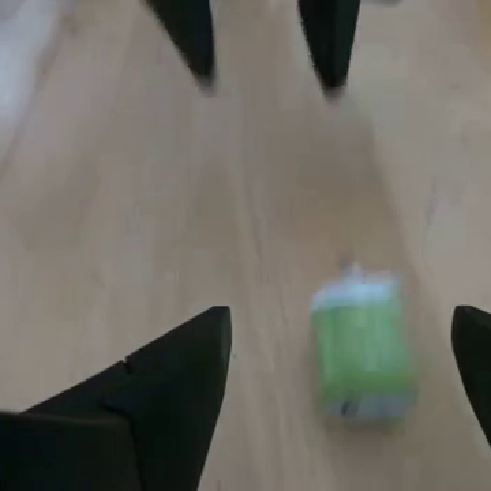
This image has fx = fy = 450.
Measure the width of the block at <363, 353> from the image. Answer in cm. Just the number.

3

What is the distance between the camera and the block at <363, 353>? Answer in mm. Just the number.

130

